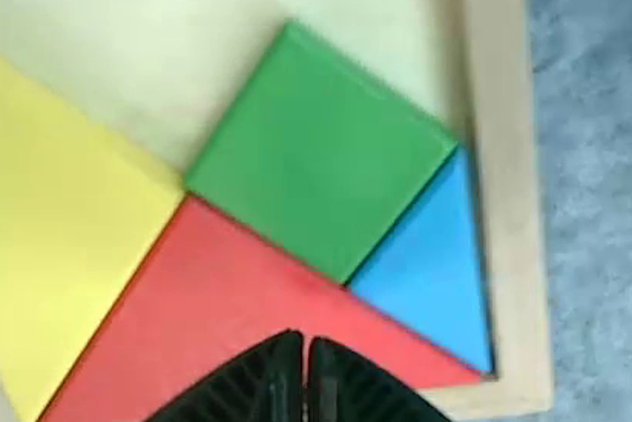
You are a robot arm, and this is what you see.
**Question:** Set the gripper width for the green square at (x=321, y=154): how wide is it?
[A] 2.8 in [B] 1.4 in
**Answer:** B

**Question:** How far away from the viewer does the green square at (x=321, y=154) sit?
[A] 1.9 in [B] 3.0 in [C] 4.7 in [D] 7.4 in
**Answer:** C

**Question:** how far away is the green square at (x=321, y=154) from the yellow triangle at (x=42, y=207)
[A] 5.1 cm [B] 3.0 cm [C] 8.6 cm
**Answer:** A

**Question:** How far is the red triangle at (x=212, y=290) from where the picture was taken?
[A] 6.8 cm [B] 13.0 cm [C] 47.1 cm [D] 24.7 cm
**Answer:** B

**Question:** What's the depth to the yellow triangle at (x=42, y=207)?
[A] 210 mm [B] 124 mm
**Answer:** B

